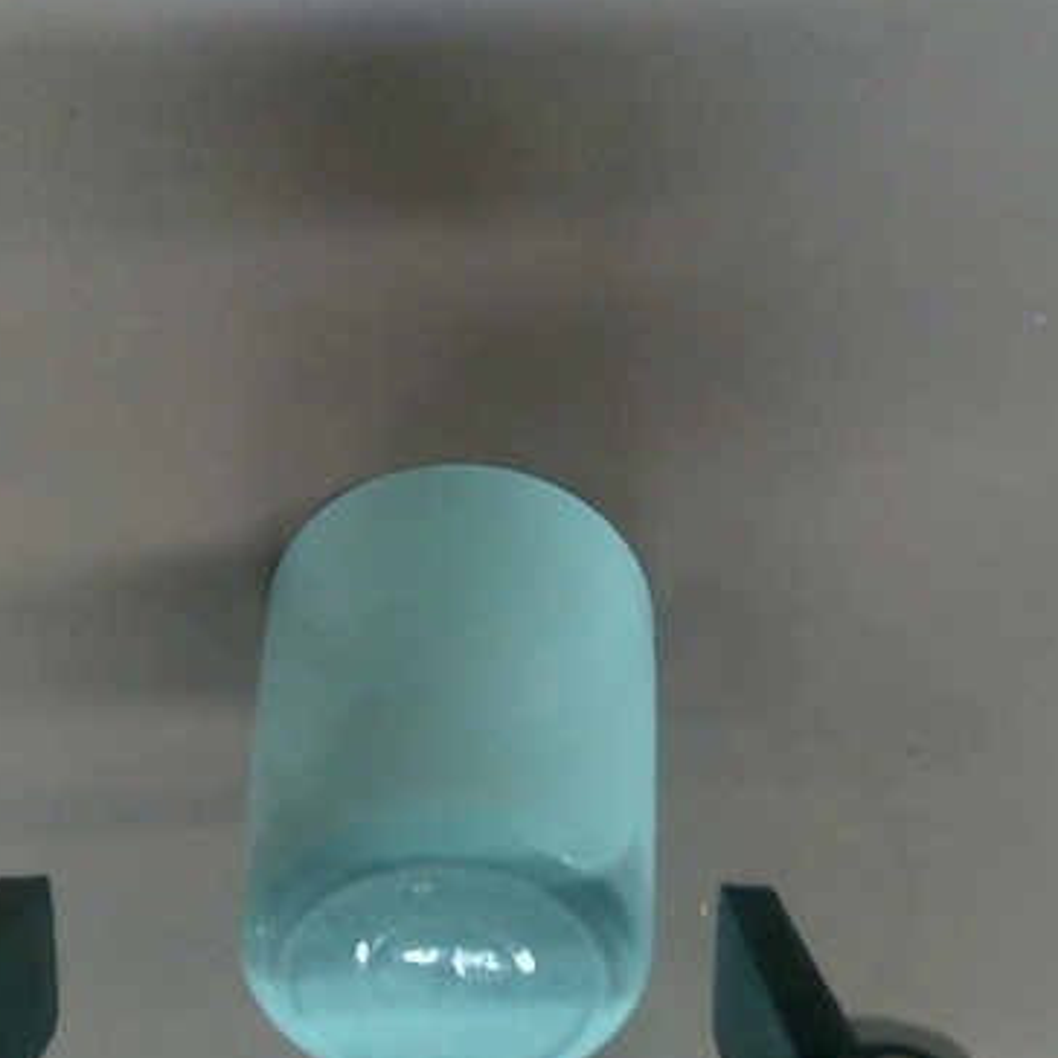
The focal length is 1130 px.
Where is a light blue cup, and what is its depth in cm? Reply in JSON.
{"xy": [449, 824], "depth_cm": 14.0}
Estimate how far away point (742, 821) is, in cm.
24.2
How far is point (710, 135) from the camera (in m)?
0.177
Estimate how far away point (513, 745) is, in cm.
15.2
